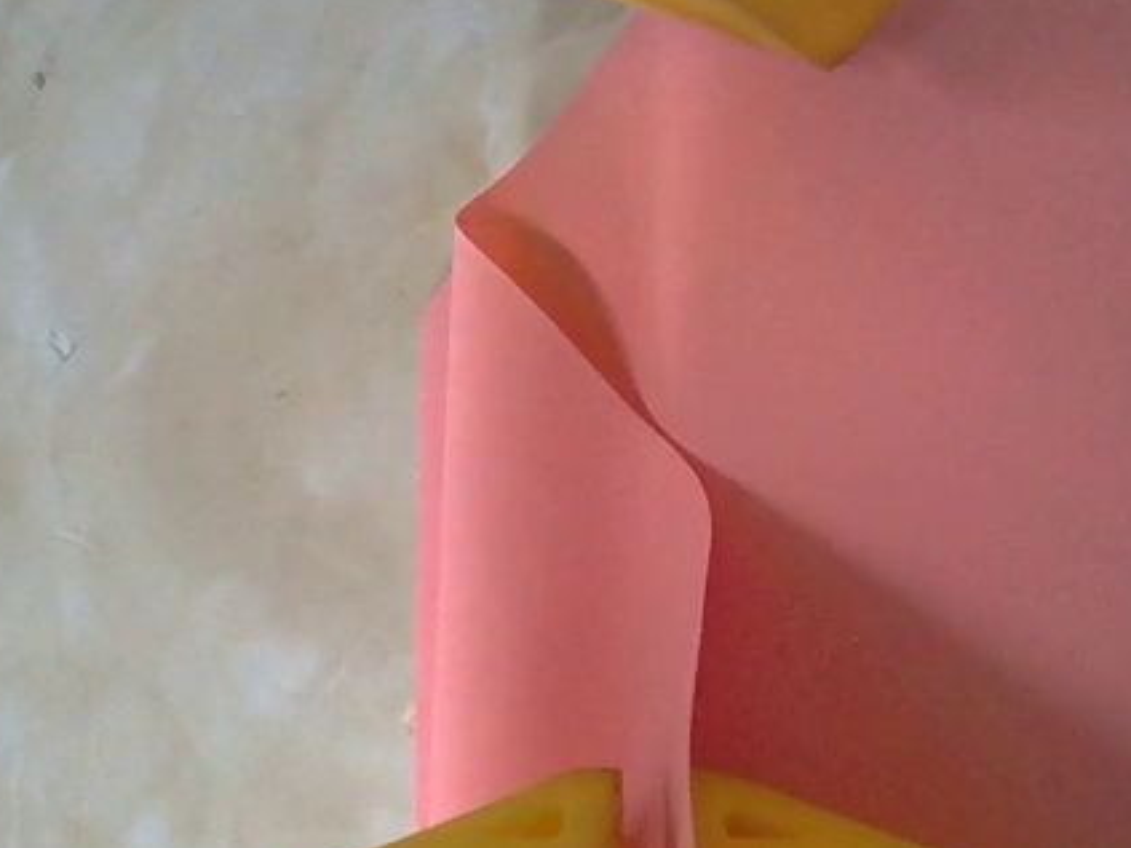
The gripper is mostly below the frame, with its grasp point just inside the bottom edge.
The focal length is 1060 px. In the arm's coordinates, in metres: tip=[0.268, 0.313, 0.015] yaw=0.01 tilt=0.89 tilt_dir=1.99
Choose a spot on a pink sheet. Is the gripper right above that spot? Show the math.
Pink sheet: pixel (1073, 365)
Going straight down, the gripper lands at: (675, 822)
Offset right in the image ≈ 0.039 m
Offset up in the image ≈ 0.038 m
Image right, in the arm's axes = (cos(yaw), sin(yaw)) = (cos(0.01), sin(0.01)) = (1.000, 0.010)
Image up, in the arm's axes = (-sin(yaw), cos(yaw)) = (-0.010, 1.000)
Move = offset right * image right + offset up * image up = 0.039 * (1.000, 0.010) + 0.038 * (-0.010, 1.000) = (0.039, 0.038) m
Target = tip + move = (0.268, 0.313) + (0.039, 0.038) = (0.307, 0.351) m
Length of the move = sqrt(0.039^2 + 0.038^2) = 0.054 m
Lined up (within 0.02 m)? 0.054 >= 0.02, so no
